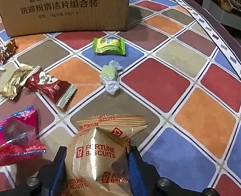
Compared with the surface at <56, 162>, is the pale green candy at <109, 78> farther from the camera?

Yes

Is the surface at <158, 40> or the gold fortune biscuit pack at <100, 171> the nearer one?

The gold fortune biscuit pack at <100, 171>

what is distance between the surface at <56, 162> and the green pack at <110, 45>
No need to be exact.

0.17 meters

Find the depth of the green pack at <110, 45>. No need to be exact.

0.22 meters

